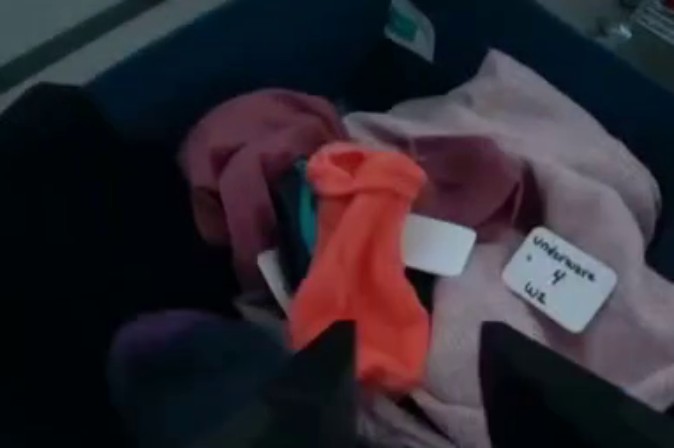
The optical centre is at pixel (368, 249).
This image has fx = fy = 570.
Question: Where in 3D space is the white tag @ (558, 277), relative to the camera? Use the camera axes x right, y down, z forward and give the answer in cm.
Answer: [9.0, 1.4, 26.9]

